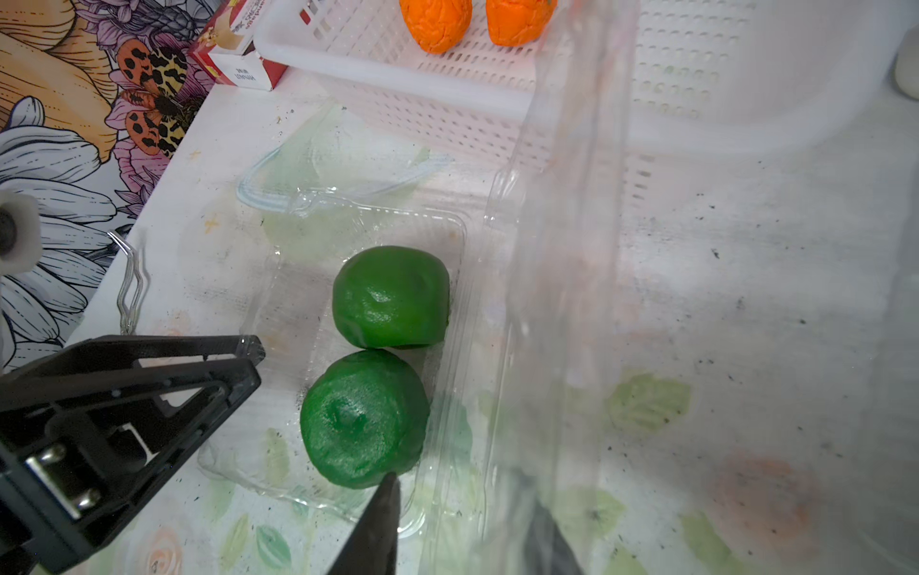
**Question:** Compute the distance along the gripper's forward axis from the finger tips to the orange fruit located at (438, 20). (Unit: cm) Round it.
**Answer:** 29 centimetres ahead.

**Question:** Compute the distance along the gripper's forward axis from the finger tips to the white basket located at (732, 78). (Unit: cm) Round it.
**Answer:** 20 centimetres ahead.

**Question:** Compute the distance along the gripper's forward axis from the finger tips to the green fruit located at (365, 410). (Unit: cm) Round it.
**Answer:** 7 centimetres ahead.

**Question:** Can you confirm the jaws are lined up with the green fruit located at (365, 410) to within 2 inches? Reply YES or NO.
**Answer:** NO

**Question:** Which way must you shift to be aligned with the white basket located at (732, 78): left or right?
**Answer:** My answer: right.

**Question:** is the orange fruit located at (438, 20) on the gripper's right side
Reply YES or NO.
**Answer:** NO

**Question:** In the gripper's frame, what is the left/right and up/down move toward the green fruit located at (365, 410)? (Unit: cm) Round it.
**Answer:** Go 5 centimetres left and 5 centimetres down.

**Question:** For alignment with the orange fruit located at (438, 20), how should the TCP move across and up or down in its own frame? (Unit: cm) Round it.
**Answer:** Go 1 centimetre left and 16 centimetres up.

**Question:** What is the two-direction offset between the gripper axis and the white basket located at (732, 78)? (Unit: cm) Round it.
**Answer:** Shift 19 centimetres right and 12 centimetres up.

